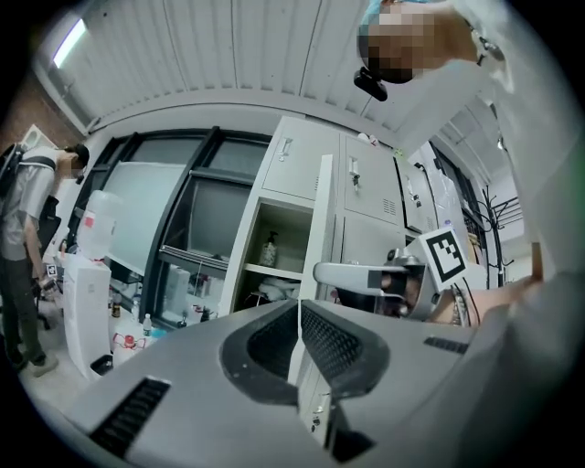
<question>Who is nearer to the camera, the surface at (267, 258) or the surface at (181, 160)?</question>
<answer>surface at (267, 258)</answer>
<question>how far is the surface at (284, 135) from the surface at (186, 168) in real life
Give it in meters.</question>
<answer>1.217</answer>
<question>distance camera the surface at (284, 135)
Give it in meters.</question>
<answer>0.513</answer>
